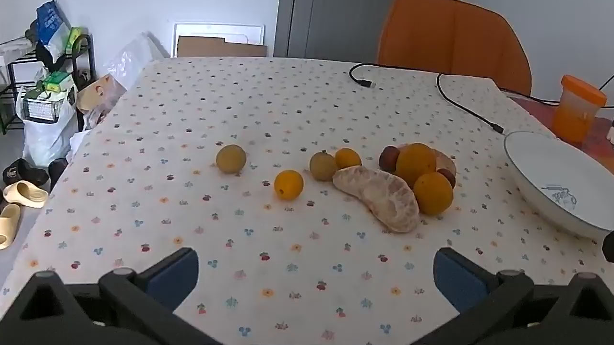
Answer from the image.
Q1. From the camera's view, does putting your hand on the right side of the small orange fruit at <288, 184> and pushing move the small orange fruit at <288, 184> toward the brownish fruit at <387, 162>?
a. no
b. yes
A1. a

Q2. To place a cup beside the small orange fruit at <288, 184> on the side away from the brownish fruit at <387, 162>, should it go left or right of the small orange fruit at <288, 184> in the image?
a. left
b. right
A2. a

